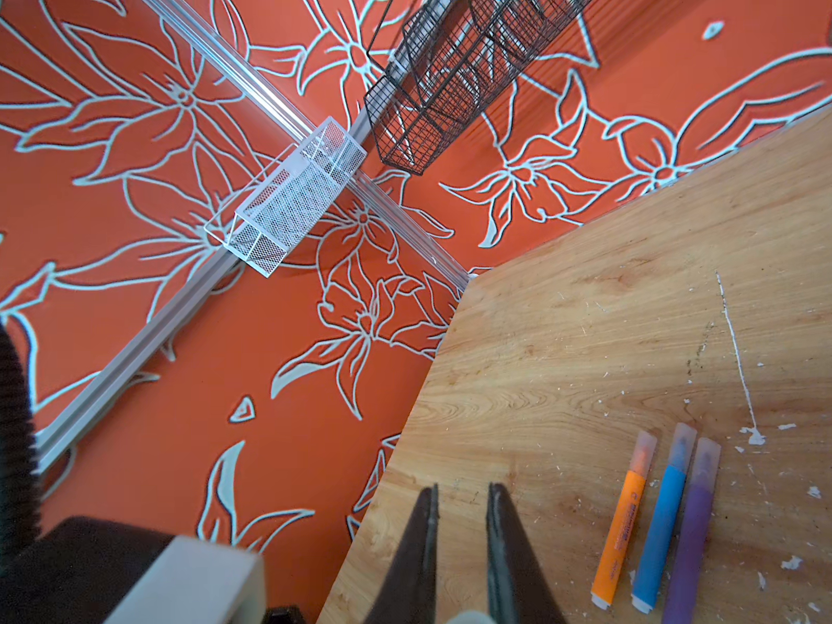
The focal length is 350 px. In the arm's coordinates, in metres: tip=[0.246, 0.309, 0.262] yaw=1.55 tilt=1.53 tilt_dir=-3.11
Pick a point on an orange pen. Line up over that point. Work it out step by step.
Orange pen: pixel (609, 569)
Where the gripper would land: (459, 504)
Error right in the picture ≈ -0.080 m (as if seen from straight overhead; perspective puts the point's pixel right of the landing spot)
Error up in the picture ≈ 0.081 m (as if seen from straight overhead; perspective puts the point's pixel below the landing spot)
Picture right, in the arm's axes = (cos(yaw), sin(yaw)) = (cos(1.55), sin(1.55)) = (0.021, 1.000)
Picture up, in the arm's axes = (-sin(yaw), cos(yaw)) = (-1.000, 0.021)
Move = error right × picture right + error up × picture up = -0.080 × (0.021, 1.000) + 0.081 × (-1.000, 0.021) = (-0.083, -0.078) m
New position = tip + move = (0.246, 0.309) + (-0.083, -0.078) = (0.163, 0.231) m
Distance to move = √((-0.083)² + (-0.078)²) = 0.114 m
Lined up before the move (within 0.02 m)? 0.114 ≥ 0.02, so no
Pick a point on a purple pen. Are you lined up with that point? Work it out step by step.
Purple pen: pixel (682, 591)
Where the gripper would land: (459, 504)
Error right in the picture ≈ -0.035 m (as if seen from straight overhead; perspective puts the point's pixel right of the landing spot)
Error up in the picture ≈ 0.054 m (as if seen from straight overhead; perspective puts the point's pixel below the landing spot)
Picture right, in the arm's axes = (cos(yaw), sin(yaw)) = (cos(1.55), sin(1.55)) = (0.021, 1.000)
Picture up, in the arm's axes = (-sin(yaw), cos(yaw)) = (-1.000, 0.021)
Move = error right × picture right + error up × picture up = -0.035 × (0.021, 1.000) + 0.054 × (-1.000, 0.021) = (-0.055, -0.034) m
New position = tip + move = (0.246, 0.309) + (-0.055, -0.034) = (0.191, 0.275) m
Distance to move = √((-0.055)² + (-0.034)²) = 0.065 m
Lined up (within 0.02 m)? 0.065 ≥ 0.02, so no
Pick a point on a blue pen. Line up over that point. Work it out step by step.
Blue pen: pixel (672, 484)
Where the gripper would land: (459, 504)
Error right in the picture ≈ -0.008 m (as if seen from straight overhead; perspective puts the point's pixel right of the landing spot)
Error up in the picture ≈ 0.114 m
Picture right, in the arm's axes = (cos(yaw), sin(yaw)) = (cos(1.55), sin(1.55)) = (0.021, 1.000)
Picture up, in the arm's axes = (-sin(yaw), cos(yaw)) = (-1.000, 0.021)
Move = error right × picture right + error up × picture up = -0.008 × (0.021, 1.000) + 0.114 × (-1.000, 0.021) = (-0.114, -0.006) m
New position = tip + move = (0.246, 0.309) + (-0.114, -0.006) = (0.132, 0.303) m
Distance to move = √((-0.114)² + (-0.006)²) = 0.114 m
Lined up before the move (within 0.02 m)? 0.114 ≥ 0.02, so no
